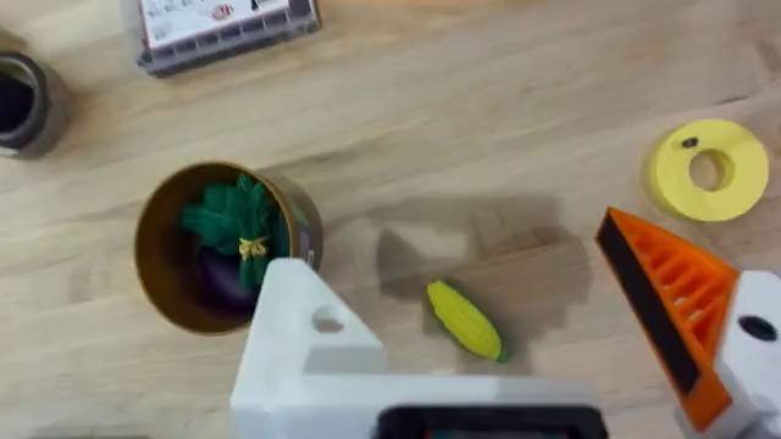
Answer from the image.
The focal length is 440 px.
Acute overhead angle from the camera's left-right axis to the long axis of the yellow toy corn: 46°
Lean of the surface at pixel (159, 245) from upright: 14°
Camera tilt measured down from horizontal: 79°
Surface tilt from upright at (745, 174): 83°
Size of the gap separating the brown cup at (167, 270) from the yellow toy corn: 10cm
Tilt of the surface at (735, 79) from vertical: 90°
